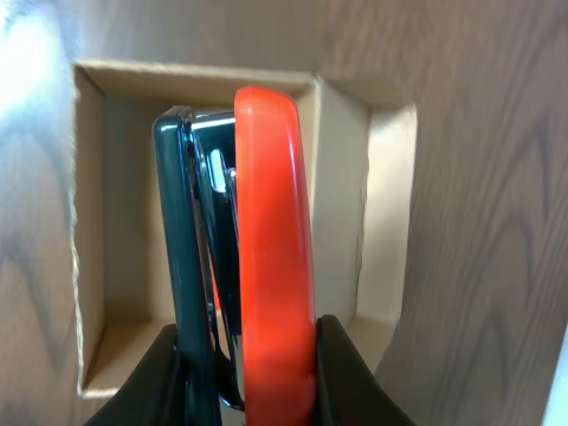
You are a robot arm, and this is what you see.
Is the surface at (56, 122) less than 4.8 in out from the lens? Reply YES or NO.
NO
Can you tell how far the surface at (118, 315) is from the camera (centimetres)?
30.6 cm
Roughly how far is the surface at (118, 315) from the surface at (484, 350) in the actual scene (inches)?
15.3 in
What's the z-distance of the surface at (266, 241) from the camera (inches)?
2.8 in
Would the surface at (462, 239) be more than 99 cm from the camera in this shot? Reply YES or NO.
NO
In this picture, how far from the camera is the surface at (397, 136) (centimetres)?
36.4 cm
